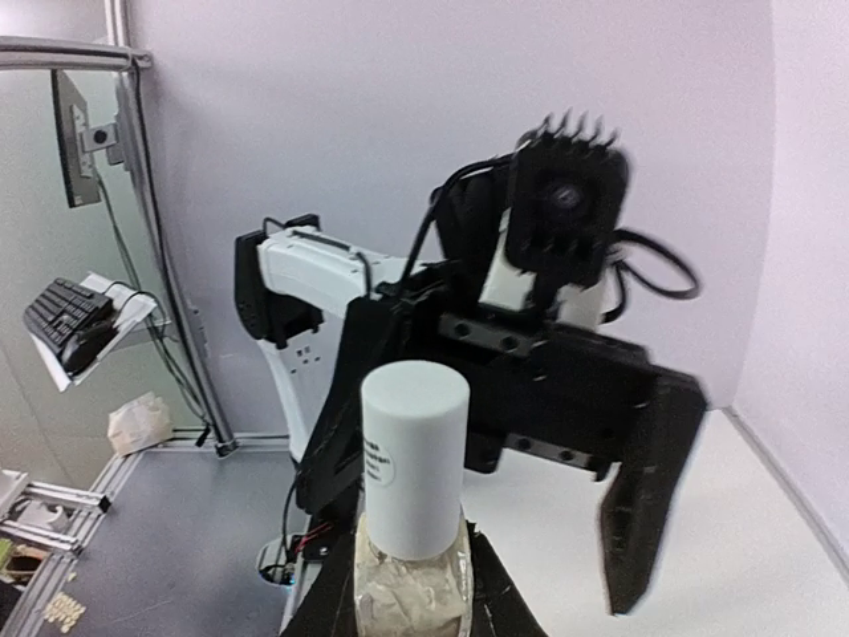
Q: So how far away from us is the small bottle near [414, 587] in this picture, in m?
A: 0.067 m
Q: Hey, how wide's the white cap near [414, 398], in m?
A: 0.016 m
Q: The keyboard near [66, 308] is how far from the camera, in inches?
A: 26.5 in
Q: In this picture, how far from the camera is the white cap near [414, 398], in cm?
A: 6.5 cm
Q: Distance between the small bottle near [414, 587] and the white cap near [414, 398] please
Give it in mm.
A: 33 mm
